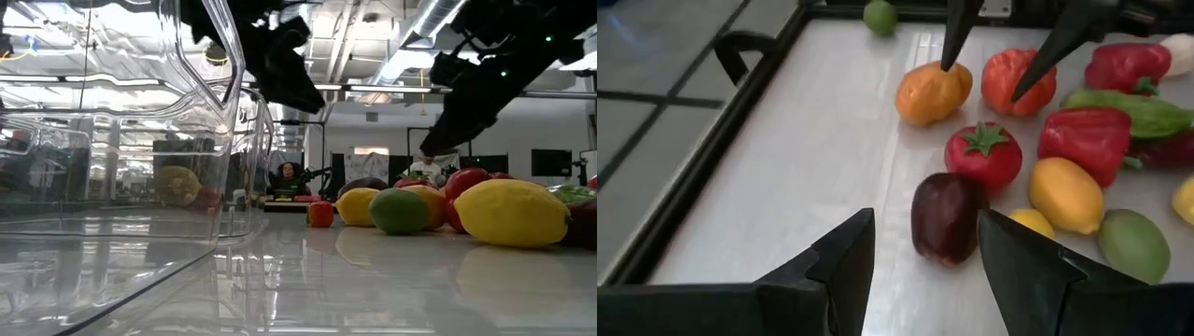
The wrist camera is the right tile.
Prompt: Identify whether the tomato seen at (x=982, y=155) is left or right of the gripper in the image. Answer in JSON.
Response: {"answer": "right"}

